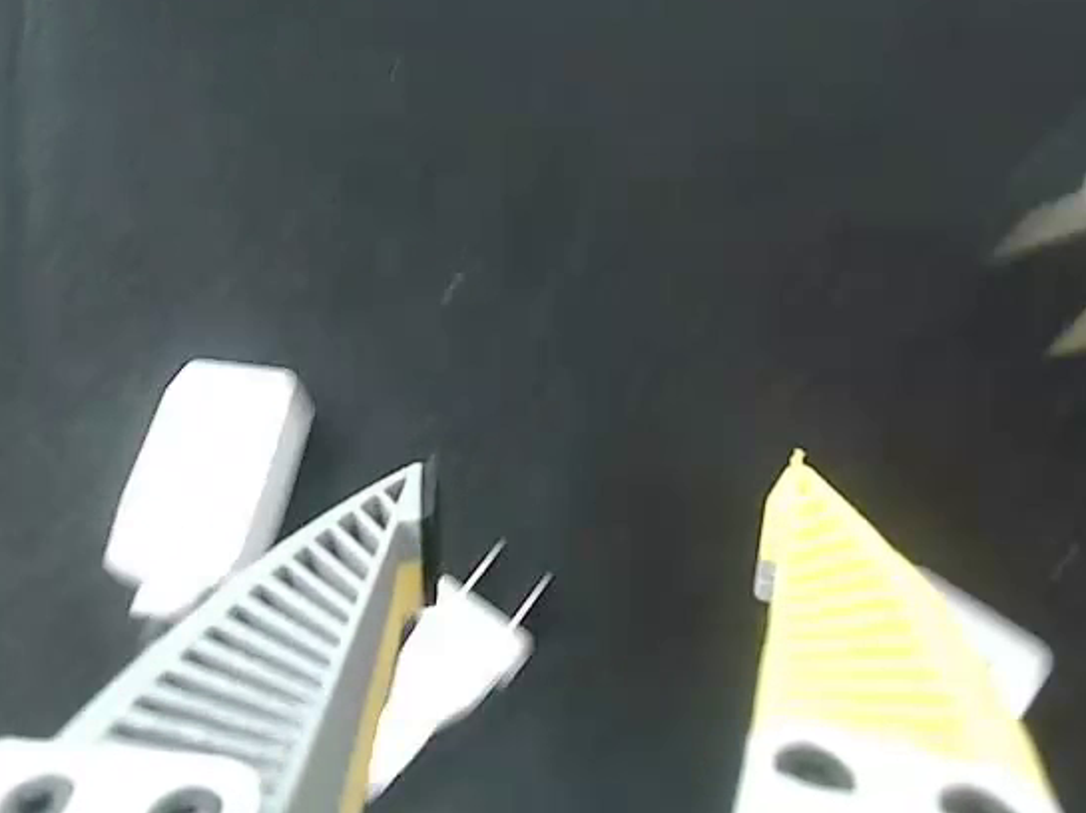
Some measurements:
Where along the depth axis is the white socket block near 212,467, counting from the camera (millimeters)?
about 206mm
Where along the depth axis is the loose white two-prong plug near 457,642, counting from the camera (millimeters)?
about 196mm
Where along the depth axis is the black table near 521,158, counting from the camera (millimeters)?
about 271mm
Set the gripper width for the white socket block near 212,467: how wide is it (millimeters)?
about 36mm
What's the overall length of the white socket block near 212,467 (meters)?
about 0.060m
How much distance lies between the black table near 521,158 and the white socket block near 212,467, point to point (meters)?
about 0.128m
